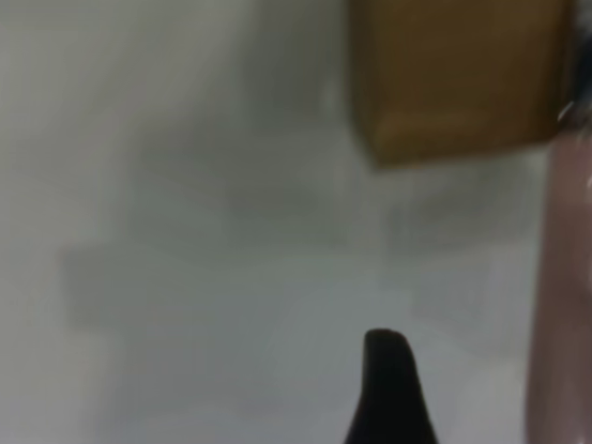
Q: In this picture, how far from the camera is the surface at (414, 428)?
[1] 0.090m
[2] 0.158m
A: [1]
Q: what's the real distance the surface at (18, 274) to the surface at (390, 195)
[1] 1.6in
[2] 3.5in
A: [2]
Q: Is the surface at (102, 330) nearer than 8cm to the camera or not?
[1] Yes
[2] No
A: [2]
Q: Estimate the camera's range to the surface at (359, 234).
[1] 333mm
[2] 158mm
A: [2]
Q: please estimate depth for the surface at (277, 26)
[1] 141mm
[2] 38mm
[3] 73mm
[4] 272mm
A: [1]
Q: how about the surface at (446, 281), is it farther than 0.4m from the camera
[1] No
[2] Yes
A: [1]
